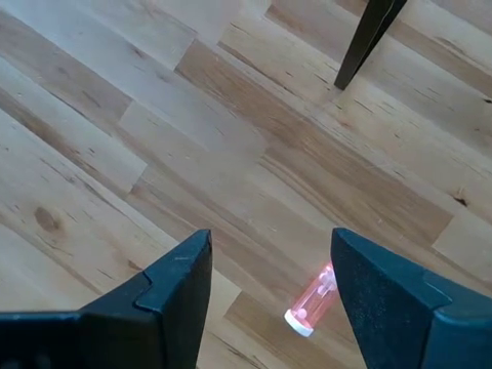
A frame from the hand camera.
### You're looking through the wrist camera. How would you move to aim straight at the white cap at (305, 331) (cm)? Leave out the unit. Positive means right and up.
[4.2, -16.8]

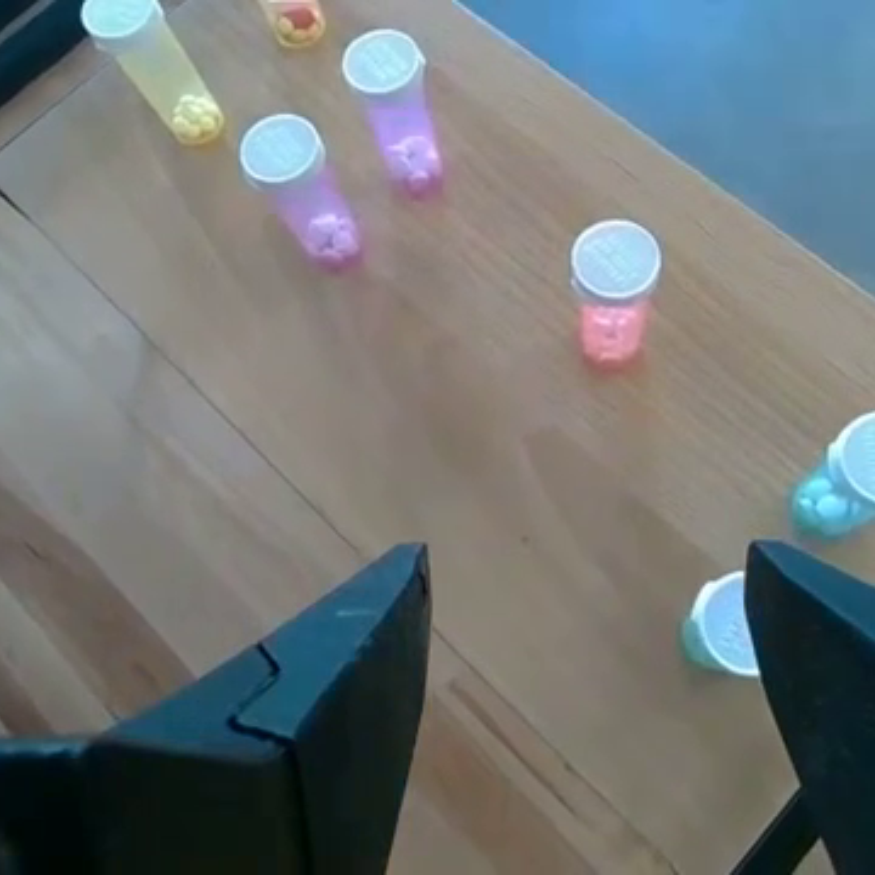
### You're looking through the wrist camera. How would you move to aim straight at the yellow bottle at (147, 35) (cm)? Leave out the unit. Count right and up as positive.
[-14.5, 9.2]

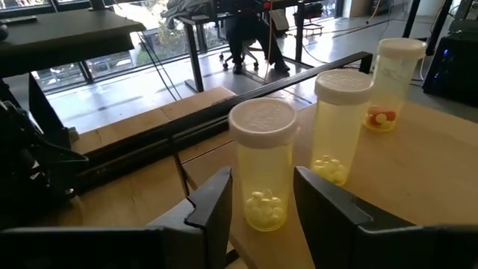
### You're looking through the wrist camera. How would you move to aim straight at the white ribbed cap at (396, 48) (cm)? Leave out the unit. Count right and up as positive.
[8.3, 5.3]

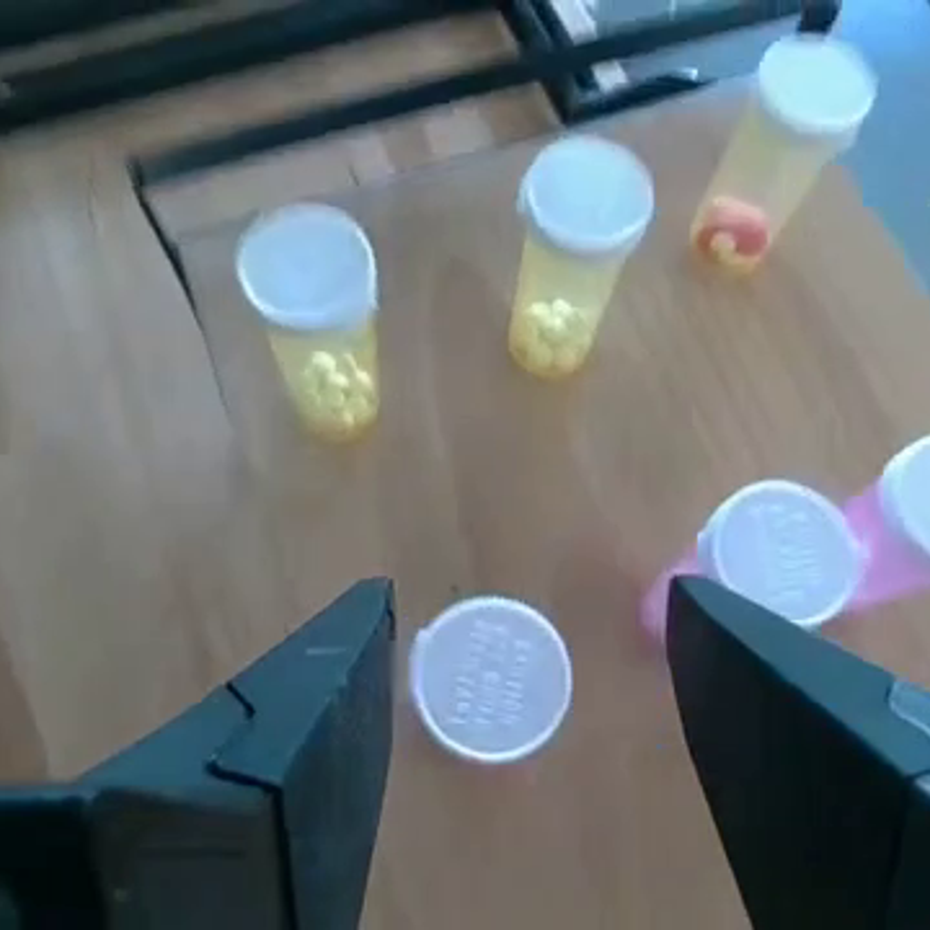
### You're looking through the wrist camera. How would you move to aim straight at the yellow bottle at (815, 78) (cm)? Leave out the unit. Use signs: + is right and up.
[6.6, 7.1]

